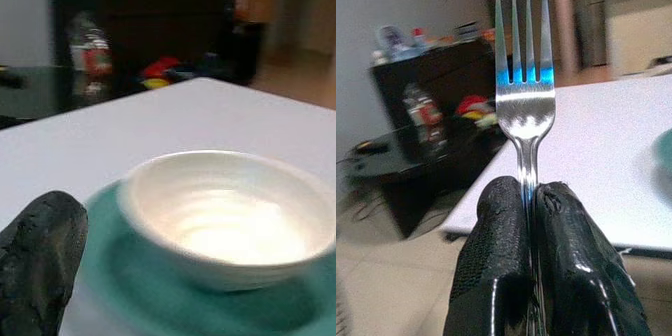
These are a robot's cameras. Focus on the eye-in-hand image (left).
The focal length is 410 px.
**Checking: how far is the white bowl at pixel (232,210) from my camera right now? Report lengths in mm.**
~321 mm.

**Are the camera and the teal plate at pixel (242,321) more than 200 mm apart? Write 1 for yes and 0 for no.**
1

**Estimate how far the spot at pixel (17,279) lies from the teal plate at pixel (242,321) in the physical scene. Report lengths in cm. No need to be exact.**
~21 cm.

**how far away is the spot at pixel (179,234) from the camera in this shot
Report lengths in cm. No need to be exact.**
~31 cm.

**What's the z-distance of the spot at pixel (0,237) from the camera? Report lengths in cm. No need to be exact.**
~7 cm.

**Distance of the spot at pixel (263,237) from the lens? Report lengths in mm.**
~297 mm.

